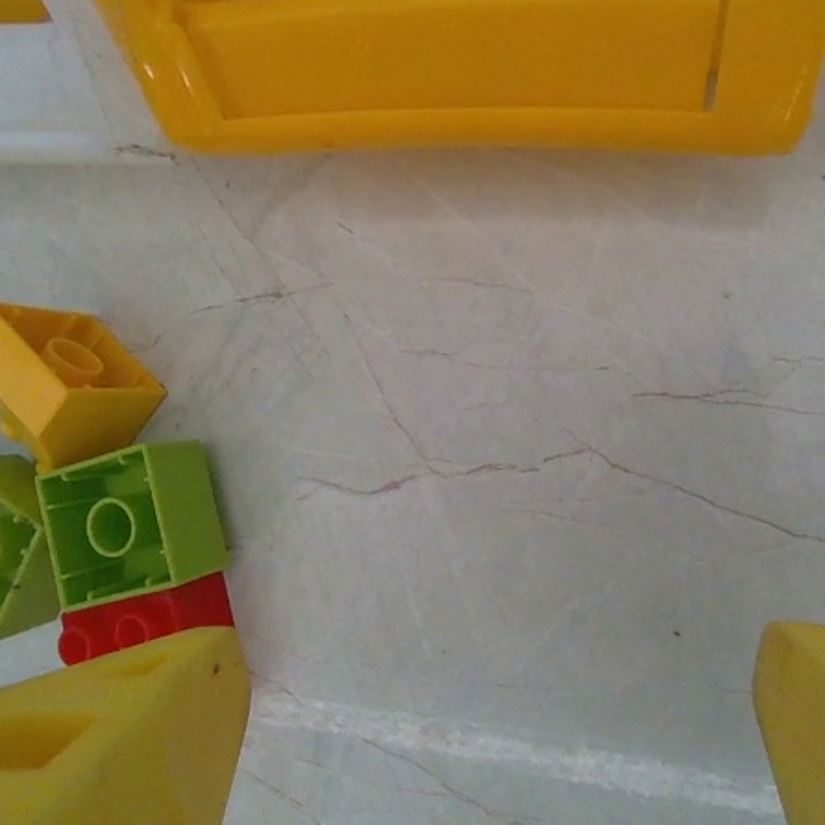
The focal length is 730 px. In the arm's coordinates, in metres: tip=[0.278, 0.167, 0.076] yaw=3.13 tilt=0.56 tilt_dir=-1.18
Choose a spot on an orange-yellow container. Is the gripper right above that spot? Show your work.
Orange-yellow container: pixel (461, 52)
Spot straight below the gripper: (571, 568)
Gap right in the image: about -0.010 m
Gap up in the image: about 0.093 m
Image right, in the arm's axes = (cos(yaw), sin(yaw)) = (cos(3.13), sin(3.13)) = (-1.000, 0.012)
Image up, in the arm's axes = (-sin(yaw), cos(yaw)) = (-0.012, -1.000)
Move = gap right * image right + gap up * image up = -0.010 * (-1.000, 0.012) + 0.093 * (-0.012, -1.000) = (0.009, -0.093) m
Goal = tip + move = (0.278, 0.167) + (0.009, -0.093) = (0.287, 0.074) m
Distance to move = sqrt(0.009^2 + (-0.093)^2) = 0.093 m
Lined up (within 0.02 m)? 0.093 >= 0.02, so no
